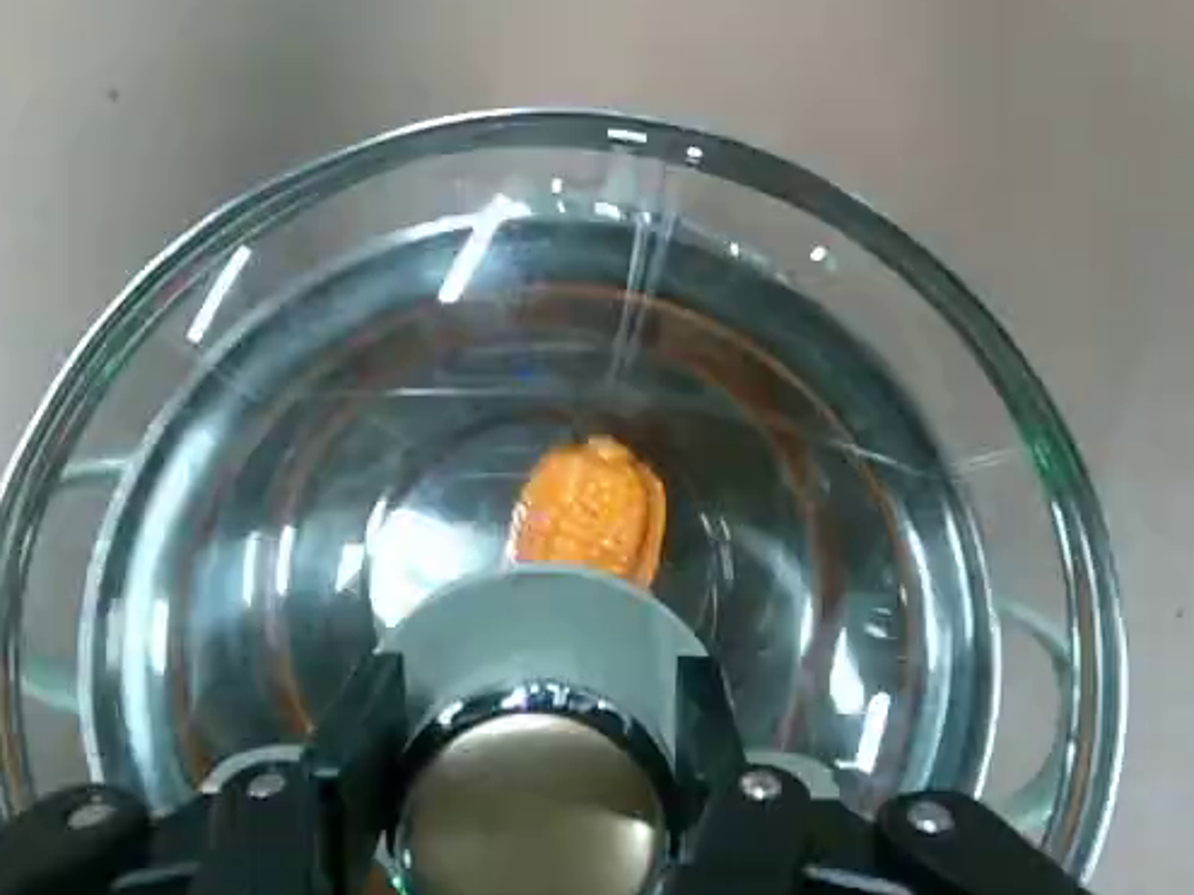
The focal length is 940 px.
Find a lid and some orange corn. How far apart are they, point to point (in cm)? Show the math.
Lid: pixel (623, 348), depth ≈ 25.5 cm
Orange corn: pixel (592, 505), depth ≈ 28.0 cm
Offset across the image ≈ 4.6 cm
Depth offset = 28.0 - 25.5 = 2.5 cm
Distance = sqrt(offset across the image^2 + depth offset^2) = sqrt(4.6^2 + 2.5^2) = 5.2 cm
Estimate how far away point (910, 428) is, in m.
0.230
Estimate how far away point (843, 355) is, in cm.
23.2
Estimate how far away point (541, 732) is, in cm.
13.3
